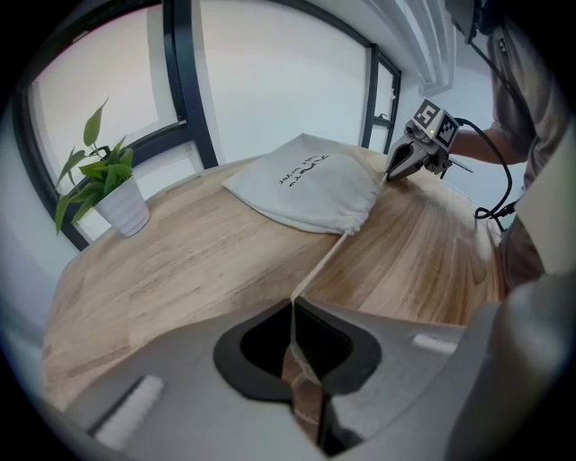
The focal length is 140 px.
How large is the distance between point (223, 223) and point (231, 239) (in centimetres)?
3.8

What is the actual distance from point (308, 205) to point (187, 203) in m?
0.24

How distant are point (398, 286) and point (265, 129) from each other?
0.96 m

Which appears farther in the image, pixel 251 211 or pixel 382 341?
pixel 251 211

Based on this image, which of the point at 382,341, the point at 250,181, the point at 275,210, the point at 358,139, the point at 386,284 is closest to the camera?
the point at 382,341

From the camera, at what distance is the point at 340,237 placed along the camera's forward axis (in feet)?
0.52

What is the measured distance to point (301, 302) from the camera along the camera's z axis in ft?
0.33

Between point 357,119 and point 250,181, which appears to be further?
point 357,119

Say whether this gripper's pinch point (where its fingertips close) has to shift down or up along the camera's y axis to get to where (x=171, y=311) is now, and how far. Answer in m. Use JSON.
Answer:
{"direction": "down", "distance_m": 0.027}

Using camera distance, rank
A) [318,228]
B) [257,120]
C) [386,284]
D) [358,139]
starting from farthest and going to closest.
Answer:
[358,139] → [257,120] → [318,228] → [386,284]

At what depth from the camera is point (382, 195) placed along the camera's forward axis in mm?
223

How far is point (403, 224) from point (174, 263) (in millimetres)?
324

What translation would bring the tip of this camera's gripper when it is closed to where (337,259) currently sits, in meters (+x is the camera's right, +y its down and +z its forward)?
(0.043, -0.024, 0.028)

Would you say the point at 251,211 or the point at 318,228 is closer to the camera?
the point at 318,228

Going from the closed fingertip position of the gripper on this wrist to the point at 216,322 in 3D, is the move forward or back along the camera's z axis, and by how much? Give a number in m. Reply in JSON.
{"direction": "back", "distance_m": 0.048}

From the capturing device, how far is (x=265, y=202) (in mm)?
214

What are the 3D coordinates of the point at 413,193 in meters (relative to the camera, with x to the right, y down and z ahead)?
(0.278, -0.088, 0.233)

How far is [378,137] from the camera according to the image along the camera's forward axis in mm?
1442

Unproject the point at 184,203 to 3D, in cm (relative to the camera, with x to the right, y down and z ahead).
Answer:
(-22.3, -6.1, 24.5)

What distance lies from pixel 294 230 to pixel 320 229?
0.03 metres

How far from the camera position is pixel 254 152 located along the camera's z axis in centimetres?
77.8

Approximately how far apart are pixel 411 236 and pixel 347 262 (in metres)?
0.11

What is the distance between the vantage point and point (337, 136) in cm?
108.4

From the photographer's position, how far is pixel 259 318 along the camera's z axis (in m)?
0.07

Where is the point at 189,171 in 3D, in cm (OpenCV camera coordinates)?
(-52.8, -32.4, 59.3)

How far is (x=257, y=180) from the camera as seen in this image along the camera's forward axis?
0.26m

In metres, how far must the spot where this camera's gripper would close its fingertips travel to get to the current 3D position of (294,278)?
0.02
